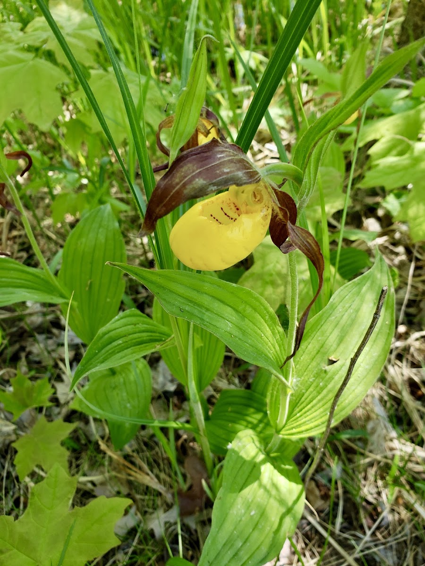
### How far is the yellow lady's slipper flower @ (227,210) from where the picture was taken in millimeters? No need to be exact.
234 millimeters

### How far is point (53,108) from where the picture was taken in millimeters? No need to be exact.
333 millimeters

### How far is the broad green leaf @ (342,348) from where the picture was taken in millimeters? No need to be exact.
282 millimeters

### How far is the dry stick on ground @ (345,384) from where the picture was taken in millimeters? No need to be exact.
246 millimeters

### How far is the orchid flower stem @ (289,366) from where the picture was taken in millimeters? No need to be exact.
264 millimeters

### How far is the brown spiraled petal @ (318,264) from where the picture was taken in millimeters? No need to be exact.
217 millimeters

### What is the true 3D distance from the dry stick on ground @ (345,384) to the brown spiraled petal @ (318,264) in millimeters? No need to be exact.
66 millimeters

